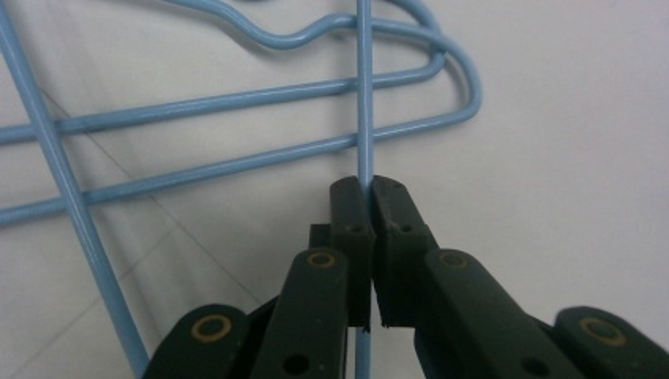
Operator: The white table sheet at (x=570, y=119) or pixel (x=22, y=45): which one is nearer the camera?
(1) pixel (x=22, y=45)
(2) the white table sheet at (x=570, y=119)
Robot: (1) pixel (x=22, y=45)
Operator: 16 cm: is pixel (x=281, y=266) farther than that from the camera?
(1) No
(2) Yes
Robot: (1) No
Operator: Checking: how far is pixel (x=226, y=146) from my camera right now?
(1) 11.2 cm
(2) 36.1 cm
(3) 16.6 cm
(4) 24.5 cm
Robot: (1) 11.2 cm
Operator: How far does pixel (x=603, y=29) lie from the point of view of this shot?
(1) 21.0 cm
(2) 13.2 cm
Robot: (2) 13.2 cm
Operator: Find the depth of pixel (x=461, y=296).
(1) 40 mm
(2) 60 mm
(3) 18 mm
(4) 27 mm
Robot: (2) 60 mm
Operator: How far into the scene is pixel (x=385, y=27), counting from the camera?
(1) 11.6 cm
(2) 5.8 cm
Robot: (1) 11.6 cm
